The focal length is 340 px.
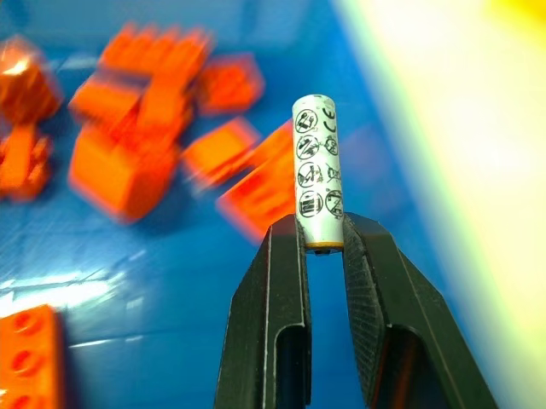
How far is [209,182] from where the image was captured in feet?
0.543

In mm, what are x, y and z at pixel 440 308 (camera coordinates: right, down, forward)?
(32, 19, 62)

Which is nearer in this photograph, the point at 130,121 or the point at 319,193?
the point at 319,193

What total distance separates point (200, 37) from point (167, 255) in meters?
0.146

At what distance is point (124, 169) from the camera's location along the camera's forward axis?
136mm

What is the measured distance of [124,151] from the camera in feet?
0.493

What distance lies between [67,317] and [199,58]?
0.152 meters

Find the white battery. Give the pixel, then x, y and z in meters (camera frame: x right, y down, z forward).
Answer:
[317, 174], at (0.015, -0.009, 0.100)

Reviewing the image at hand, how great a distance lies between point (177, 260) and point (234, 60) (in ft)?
0.438

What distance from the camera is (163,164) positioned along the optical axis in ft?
0.502

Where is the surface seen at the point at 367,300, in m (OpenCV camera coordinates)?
(0.020, 0.019, 0.067)

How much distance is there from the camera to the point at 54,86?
0.177 m

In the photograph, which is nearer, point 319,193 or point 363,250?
point 363,250

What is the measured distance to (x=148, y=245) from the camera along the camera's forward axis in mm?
151

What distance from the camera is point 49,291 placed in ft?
0.449

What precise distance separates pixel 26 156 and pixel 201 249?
0.303 ft

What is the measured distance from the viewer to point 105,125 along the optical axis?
0.169m

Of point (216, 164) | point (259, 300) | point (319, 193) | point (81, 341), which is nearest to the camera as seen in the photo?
point (259, 300)
